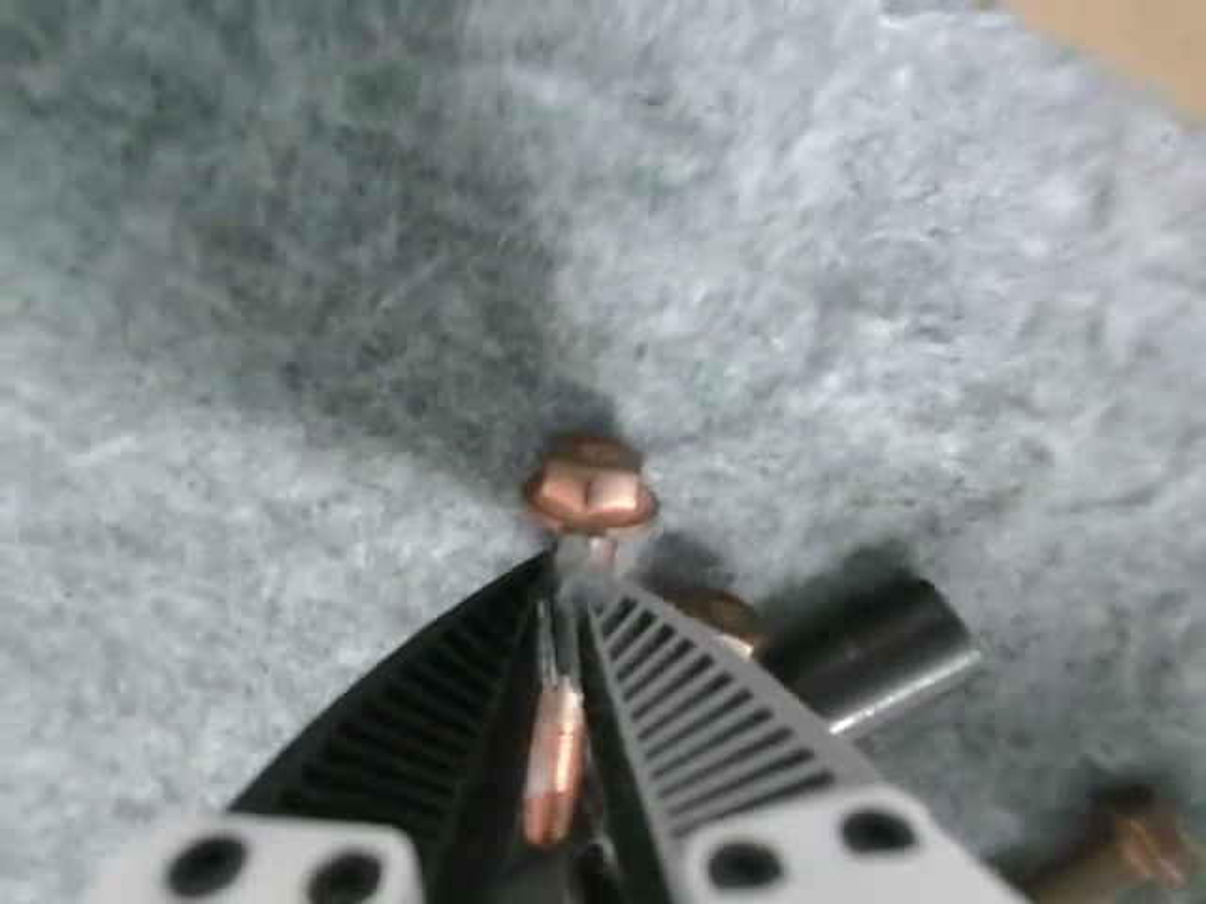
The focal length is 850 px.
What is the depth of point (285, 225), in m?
0.119
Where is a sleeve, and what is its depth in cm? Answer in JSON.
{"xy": [877, 650], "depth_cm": 13.4}
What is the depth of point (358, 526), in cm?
13.3
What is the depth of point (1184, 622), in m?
0.148
